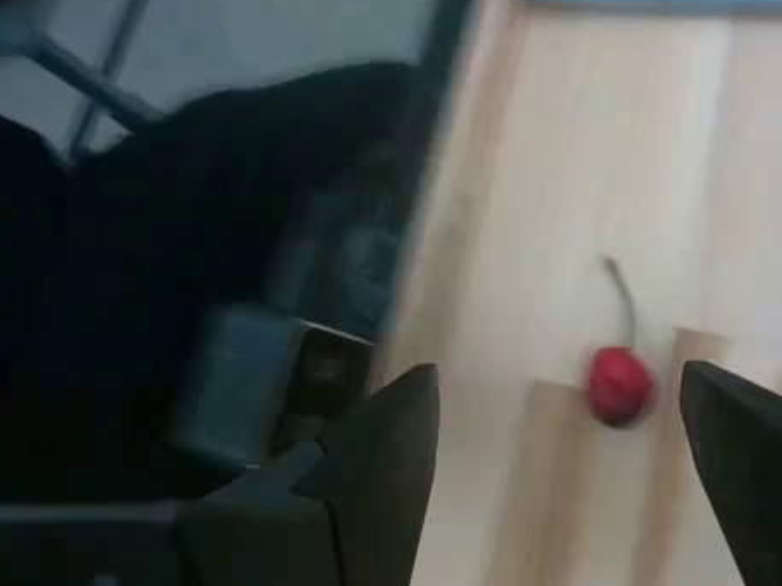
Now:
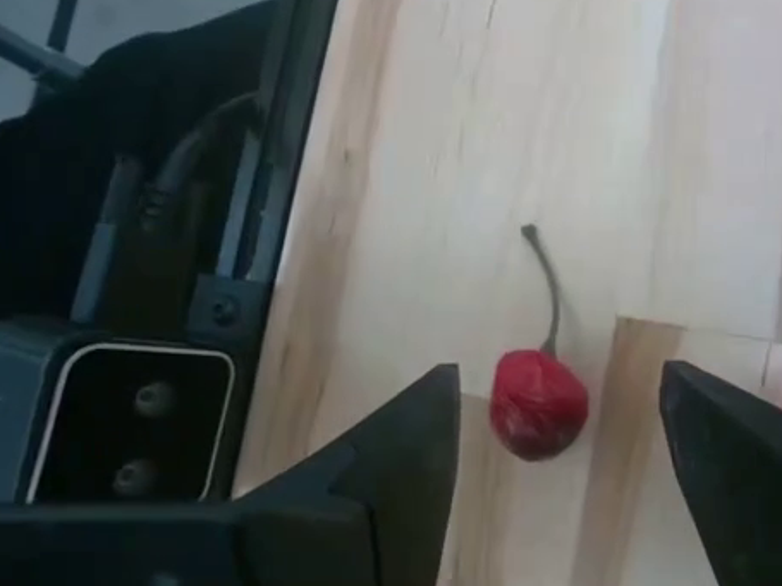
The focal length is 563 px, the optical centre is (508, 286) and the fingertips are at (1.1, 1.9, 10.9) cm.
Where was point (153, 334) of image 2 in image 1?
[331, 322]
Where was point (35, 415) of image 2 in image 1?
[279, 367]
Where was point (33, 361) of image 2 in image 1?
[273, 333]
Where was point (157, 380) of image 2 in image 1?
[330, 354]
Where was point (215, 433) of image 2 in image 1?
[356, 395]
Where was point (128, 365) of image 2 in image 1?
[322, 341]
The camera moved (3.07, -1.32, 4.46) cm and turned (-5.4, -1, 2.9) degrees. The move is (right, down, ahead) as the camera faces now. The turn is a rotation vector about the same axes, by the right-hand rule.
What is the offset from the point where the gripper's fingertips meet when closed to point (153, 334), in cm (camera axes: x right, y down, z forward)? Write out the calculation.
Match in image 1: (331, 322)
Lens distortion: small
Corrected for the turn = (331, 322) rotated by (5.4, 1, -2.9) degrees = (343, 277)
Parallax in x = 343 − 153 = 190 px
Pixels from centre = 343 − 508 = -165 px
Depth = (focal length × move right − pixels from centre × move ahead) / parallax = (563 × 3.07 − (-165) × 4.46) / 190 = (1728.41 − (-735.9)) / 190 = 2464.31 / 190 = 13.0 cm
Right of the camera = (x − centre x) × depth / focal length = (153 − 508) × 13.0 / 563 = -8.2 cm
Down from the camera = (y − centre y) × depth / focal length = (334 − 286) × 13.0 / 563 = 1.1 cm
From the fingertips = (right, down, depth) − fingertips = (-8.2, 1.1, 13.0) − (1.1, 1.9, 10.9) = (-9.3, -0.8, 2.1) cm
Between the fingers? no
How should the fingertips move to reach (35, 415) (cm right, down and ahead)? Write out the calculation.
Match in image 1: (279, 367)
Lens distortion: small
Corrected for the turn = (279, 367) rotated by (5.4, 1, -2.9) degrees = (296, 324)
Parallax in x = 296 − 35 = 261 px
Pixels from centre = 296 − 508 = -212 px
Depth = (focal length × move right − pixels from centre × move ahead) / parallax = (563 × 3.07 − (-212) × 4.46) / 261 = (1728.41 − (-945.52)) / 261 = 2673.93 / 261 = 10.2 cm
Right of the camera ≈ -8.7 cm
Down from the camera ≈ 2.4 cm
From the fingertips = (right, down, depth) − fingertips = (-8.7, 2.4, 10.2) − (1.1, 1.9, 10.9) = (-9.8, 0.5, -0.7) cm
Between the fingers? no
